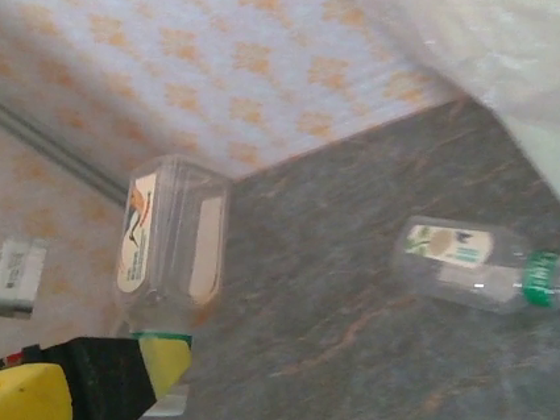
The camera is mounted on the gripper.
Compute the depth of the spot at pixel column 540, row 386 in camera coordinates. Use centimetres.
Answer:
34.9 cm
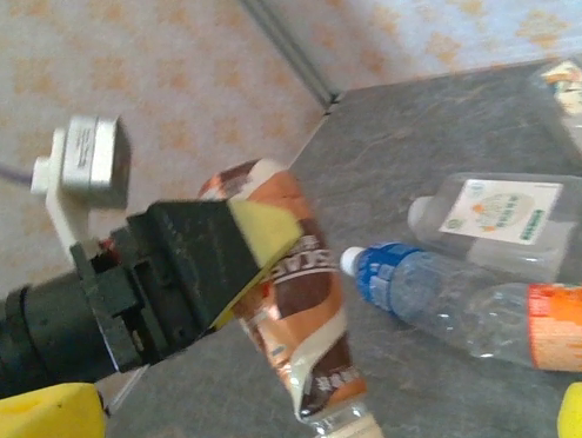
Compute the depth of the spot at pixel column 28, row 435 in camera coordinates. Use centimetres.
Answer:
7.5 cm
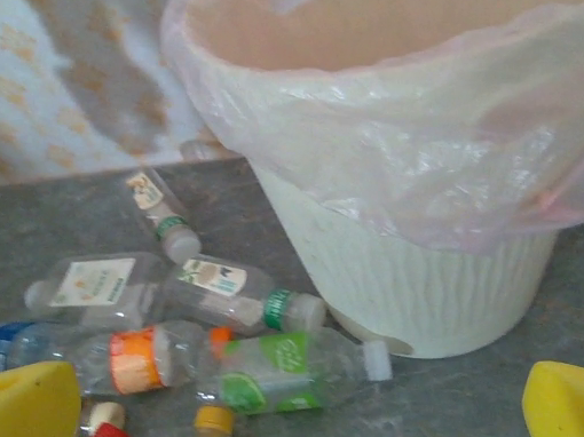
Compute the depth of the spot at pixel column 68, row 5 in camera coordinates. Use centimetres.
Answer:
54.4 cm
